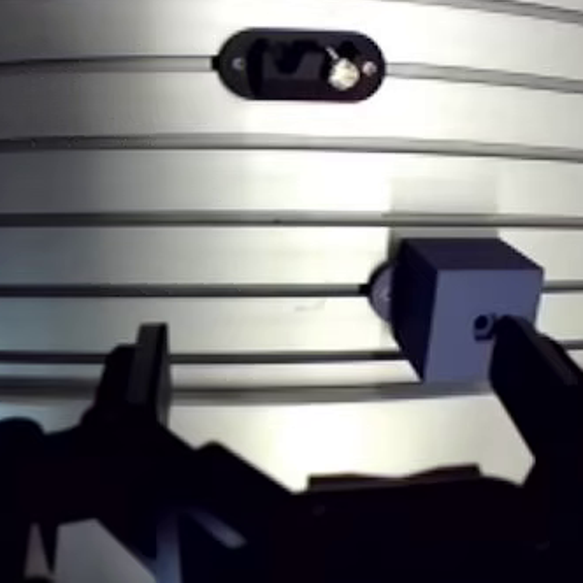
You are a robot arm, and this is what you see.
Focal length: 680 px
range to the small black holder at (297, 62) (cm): 39.1
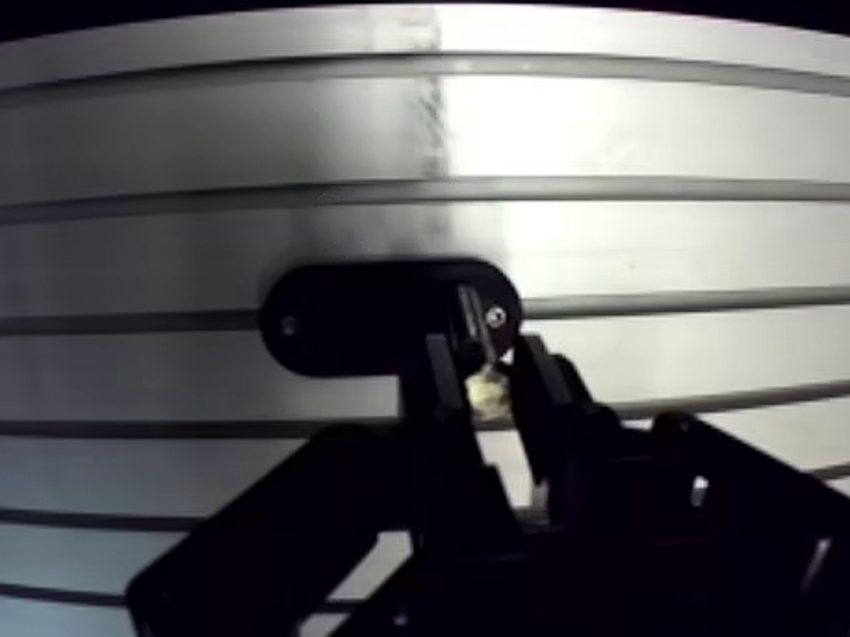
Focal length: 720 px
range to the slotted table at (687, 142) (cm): 27.1
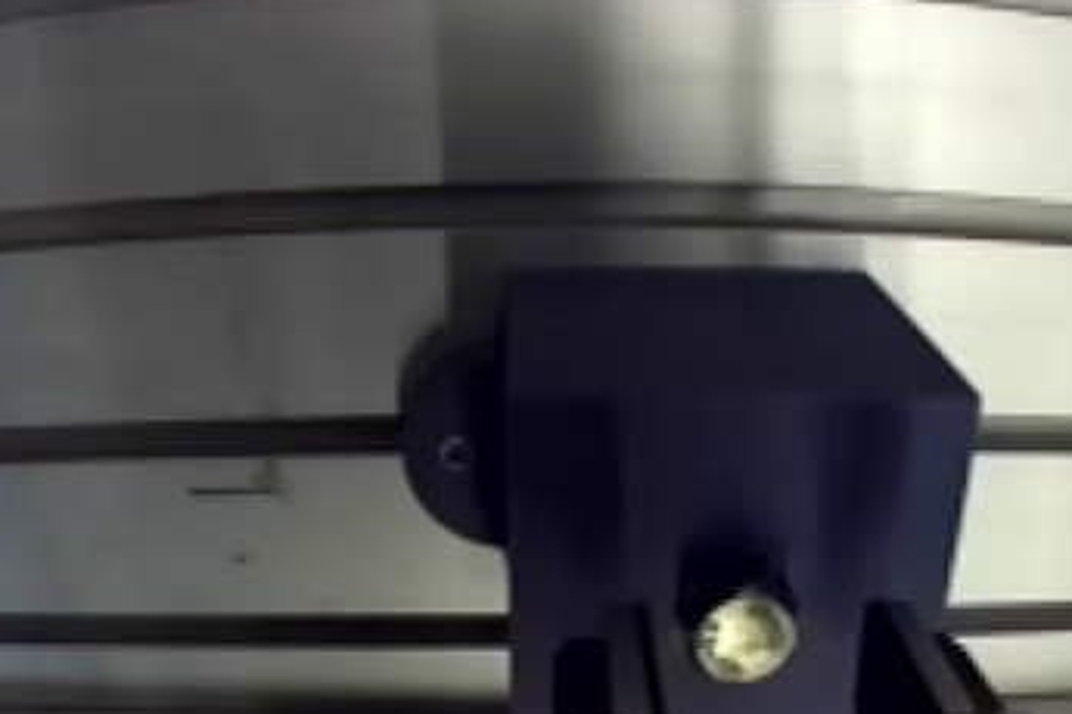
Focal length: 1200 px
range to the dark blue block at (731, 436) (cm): 17.5
